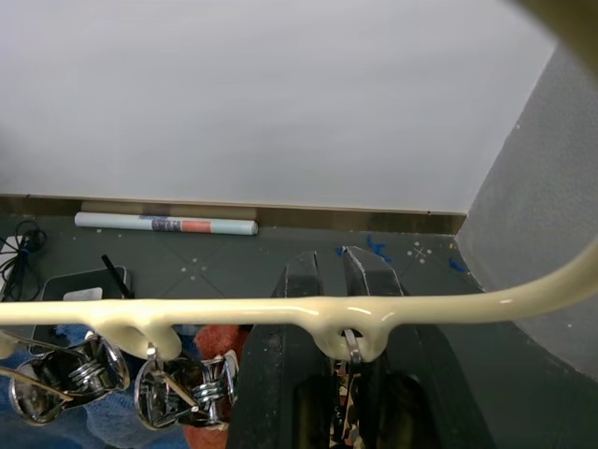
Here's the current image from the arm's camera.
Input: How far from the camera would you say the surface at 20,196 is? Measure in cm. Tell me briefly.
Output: Maybe 102.4cm.
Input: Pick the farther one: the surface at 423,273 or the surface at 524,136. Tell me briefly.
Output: The surface at 423,273 is the farther one.
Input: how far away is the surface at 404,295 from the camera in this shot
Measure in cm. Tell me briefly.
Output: The surface at 404,295 sits about 7.3cm away.
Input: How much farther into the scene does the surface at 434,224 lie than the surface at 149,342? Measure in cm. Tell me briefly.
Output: Around 96.2cm deeper.
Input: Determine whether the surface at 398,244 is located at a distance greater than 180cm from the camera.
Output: Nope
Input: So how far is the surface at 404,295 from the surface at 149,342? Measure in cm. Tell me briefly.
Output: Around 5.2cm, point to point.
